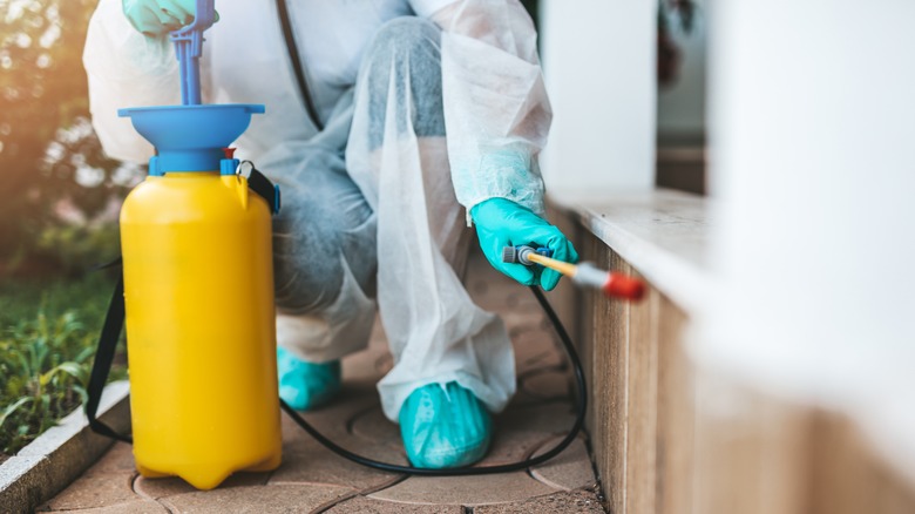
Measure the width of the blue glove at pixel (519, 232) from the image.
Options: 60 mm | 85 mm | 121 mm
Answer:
85 mm
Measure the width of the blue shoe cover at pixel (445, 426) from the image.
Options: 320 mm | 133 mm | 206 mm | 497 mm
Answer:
133 mm
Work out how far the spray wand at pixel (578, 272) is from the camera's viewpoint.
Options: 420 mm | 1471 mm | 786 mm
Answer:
1471 mm
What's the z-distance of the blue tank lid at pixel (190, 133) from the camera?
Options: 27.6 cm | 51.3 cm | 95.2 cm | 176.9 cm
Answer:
176.9 cm
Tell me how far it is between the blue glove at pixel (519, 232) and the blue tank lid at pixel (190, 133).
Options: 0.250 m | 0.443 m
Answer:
0.443 m
